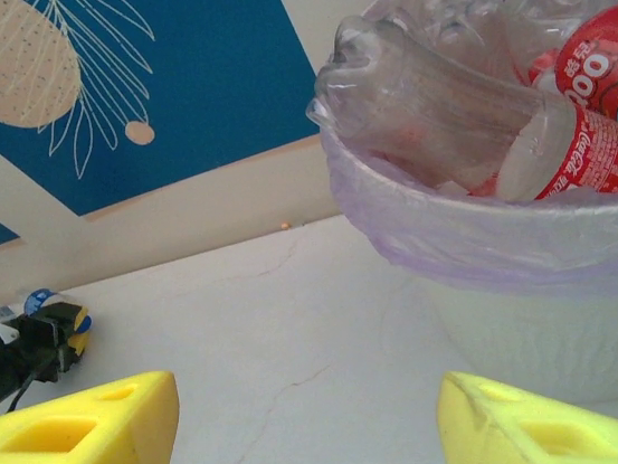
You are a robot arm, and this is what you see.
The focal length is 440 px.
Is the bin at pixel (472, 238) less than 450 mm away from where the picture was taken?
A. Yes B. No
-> A
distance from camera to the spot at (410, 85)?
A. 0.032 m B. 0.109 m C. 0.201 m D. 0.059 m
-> C
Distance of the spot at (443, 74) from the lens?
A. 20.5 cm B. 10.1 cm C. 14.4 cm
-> A
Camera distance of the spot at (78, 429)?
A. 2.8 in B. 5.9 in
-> A
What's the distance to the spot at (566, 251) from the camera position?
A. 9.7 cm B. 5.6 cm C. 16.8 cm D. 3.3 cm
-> C
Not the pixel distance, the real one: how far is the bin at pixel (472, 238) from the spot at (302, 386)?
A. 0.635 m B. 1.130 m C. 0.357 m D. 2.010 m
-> C
